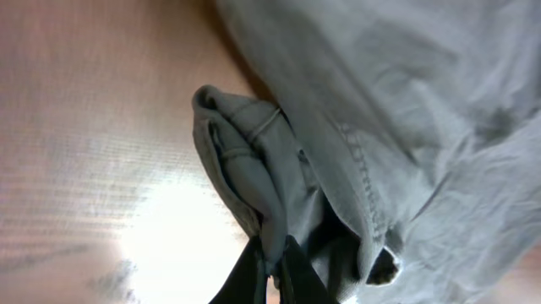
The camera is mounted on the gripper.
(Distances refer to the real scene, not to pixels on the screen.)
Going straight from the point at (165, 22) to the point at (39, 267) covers 7.3 in.
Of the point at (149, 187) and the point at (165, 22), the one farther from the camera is the point at (149, 187).
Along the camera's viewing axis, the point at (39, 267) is 7.3 in out.
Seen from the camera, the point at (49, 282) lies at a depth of 7.5 in.
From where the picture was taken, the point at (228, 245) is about 9.2 in away.
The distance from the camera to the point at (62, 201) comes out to 7.0 in.
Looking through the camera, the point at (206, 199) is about 8.4 in away.
